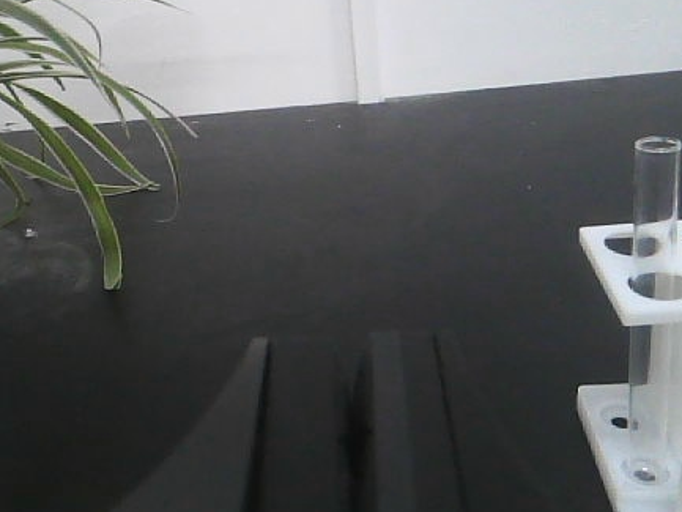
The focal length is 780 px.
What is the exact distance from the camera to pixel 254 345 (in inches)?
4.54

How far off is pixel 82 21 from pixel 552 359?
2.011 feet

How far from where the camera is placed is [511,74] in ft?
2.752

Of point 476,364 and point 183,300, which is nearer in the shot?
point 476,364

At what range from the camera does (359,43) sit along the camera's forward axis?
0.809 m

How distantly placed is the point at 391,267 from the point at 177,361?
15.1 centimetres

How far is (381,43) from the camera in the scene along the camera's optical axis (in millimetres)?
816

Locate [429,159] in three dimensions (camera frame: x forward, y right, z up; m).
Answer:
(0.667, 0.077, 0.083)

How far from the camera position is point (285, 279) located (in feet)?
1.656

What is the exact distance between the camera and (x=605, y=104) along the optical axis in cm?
75.9

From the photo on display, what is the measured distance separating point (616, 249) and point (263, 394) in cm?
25.1

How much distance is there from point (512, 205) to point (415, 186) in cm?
8.3

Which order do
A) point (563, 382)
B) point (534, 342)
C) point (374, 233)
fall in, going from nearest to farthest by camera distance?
point (563, 382) < point (534, 342) < point (374, 233)

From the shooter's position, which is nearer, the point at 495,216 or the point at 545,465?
the point at 545,465

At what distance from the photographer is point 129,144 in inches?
30.23

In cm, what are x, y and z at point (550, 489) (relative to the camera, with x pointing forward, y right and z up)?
(33.2, 8.7, -9.6)

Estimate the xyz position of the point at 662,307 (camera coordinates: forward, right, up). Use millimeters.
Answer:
(274, 112, -18)

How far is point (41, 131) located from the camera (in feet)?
1.764

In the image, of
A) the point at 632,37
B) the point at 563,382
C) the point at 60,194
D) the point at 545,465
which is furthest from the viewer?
the point at 632,37

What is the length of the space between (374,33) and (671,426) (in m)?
0.584

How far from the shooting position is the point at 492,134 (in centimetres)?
71.0

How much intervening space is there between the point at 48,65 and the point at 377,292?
254mm

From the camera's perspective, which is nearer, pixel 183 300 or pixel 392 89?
pixel 183 300
